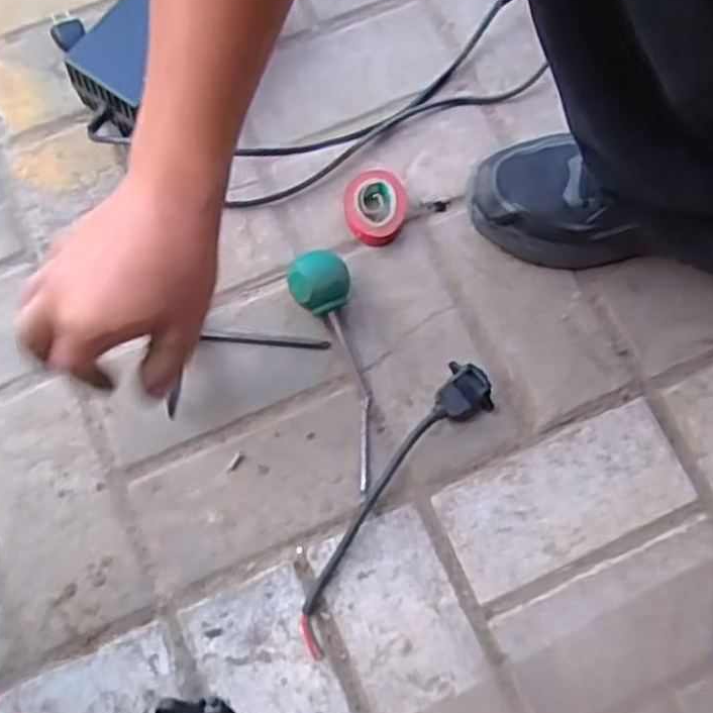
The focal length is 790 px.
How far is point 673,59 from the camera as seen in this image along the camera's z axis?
36.5 cm

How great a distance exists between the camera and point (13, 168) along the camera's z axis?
0.649 metres

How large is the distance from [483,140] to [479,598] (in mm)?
370

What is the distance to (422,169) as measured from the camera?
0.657 meters

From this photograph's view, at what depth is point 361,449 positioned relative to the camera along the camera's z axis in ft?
1.934

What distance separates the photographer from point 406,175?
2.148 feet

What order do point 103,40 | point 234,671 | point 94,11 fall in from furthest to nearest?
1. point 94,11
2. point 103,40
3. point 234,671

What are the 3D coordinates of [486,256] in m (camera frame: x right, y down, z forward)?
(0.105, -0.081, 0.636)

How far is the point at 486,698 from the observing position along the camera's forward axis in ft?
1.792

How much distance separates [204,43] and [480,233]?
1.097 ft

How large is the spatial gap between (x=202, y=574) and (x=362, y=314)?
0.744 ft

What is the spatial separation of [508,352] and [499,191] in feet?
0.409

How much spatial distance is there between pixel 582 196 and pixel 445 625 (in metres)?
0.327

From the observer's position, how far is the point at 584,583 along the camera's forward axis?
1.874 feet

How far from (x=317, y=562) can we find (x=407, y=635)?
0.268 ft

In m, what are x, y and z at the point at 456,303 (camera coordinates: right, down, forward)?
(0.080, -0.042, 0.626)

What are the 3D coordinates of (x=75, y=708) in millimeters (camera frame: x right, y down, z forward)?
(-193, 241, 543)

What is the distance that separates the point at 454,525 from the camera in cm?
58.2

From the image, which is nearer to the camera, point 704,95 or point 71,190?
point 704,95

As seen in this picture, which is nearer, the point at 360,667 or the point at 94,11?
the point at 360,667

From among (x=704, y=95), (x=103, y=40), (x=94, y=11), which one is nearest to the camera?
(x=704, y=95)

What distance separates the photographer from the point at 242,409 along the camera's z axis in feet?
1.993
